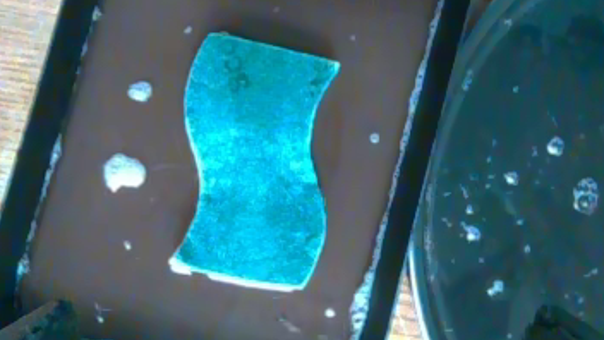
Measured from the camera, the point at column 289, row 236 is 28.9 centimetres away.
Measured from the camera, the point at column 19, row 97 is 28.5 centimetres away.
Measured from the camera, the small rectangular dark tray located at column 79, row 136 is 28.1 centimetres away.
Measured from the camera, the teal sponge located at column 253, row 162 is 28.1 centimetres away.
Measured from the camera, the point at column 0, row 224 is 25.4 centimetres away.
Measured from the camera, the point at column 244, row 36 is 28.9 centimetres away.
